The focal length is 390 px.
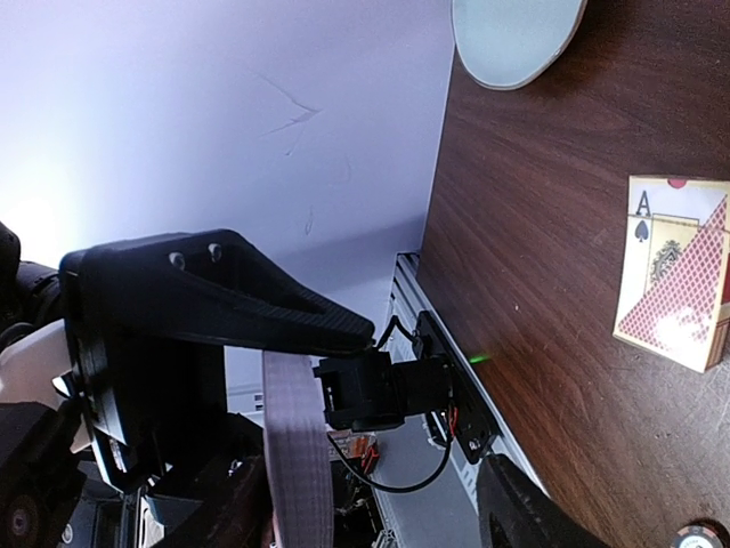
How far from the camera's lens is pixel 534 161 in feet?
0.92

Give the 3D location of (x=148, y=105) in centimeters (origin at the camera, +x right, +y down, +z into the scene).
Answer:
(-26.7, -19.9, 38.4)

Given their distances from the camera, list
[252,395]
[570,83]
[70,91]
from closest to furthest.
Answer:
[570,83], [70,91], [252,395]

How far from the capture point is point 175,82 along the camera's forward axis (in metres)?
0.38

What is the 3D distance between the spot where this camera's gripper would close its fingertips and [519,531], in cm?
4.0

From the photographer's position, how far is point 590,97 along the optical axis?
21.4 cm

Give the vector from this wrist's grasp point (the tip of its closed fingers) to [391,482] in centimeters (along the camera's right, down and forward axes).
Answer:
(3.9, 34.9, 57.4)

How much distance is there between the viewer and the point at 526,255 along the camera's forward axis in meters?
0.30

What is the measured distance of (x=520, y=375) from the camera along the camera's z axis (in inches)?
12.25

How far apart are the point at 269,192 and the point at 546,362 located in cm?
38.7

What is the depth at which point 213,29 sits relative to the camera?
13.92 inches

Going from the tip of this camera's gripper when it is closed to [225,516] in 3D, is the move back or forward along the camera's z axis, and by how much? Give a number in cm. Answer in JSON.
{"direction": "back", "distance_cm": 2.9}

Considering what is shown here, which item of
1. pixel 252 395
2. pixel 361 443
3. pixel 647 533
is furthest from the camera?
pixel 361 443

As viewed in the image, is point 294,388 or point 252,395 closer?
point 294,388

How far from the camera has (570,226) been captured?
0.815ft

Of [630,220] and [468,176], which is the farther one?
[468,176]

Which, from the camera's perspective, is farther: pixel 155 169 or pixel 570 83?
pixel 155 169

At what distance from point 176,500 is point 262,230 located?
0.44 meters

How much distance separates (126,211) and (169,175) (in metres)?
0.09

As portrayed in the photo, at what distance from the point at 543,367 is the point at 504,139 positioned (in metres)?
0.20

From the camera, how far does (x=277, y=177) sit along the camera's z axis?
0.48 m

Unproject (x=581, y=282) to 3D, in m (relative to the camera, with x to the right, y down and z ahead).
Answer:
(0.146, 0.008, 0.242)

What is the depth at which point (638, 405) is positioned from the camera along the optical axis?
0.622 ft

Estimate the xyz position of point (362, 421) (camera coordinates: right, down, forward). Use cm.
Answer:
(-0.8, 14.8, 36.1)

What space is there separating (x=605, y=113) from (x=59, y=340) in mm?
310

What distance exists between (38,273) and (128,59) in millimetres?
339

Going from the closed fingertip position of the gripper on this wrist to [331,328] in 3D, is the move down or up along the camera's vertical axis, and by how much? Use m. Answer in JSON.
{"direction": "up", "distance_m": 0.038}
